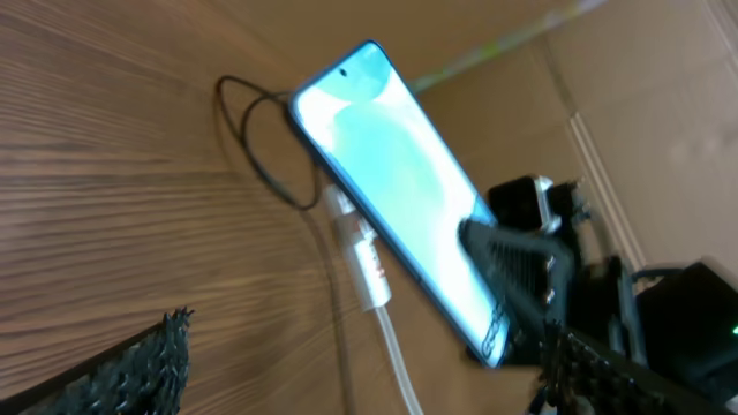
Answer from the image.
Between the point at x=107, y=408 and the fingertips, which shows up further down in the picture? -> the point at x=107, y=408
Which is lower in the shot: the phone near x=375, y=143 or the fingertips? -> the fingertips
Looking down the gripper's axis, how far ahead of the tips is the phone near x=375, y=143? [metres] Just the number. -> 0.088
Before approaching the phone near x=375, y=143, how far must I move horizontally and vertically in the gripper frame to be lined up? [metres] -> 0.003 to the right / 0.026 up
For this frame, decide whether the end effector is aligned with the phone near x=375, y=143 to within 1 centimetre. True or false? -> false
